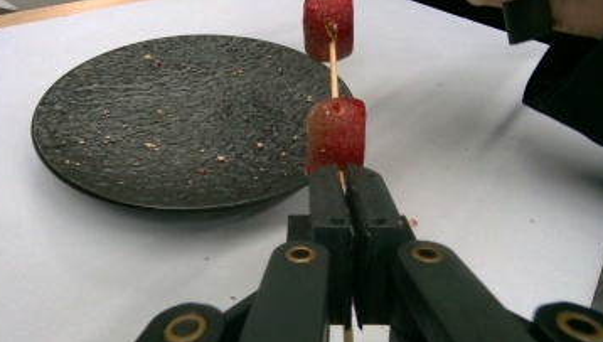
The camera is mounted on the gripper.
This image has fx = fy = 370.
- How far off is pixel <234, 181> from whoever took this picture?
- 20.6 cm
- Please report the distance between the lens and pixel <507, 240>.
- 21.0 cm
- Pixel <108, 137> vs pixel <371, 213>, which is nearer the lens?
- Pixel <371, 213>
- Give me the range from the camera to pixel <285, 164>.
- 21.9 cm
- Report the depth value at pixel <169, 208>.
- 17.7 cm
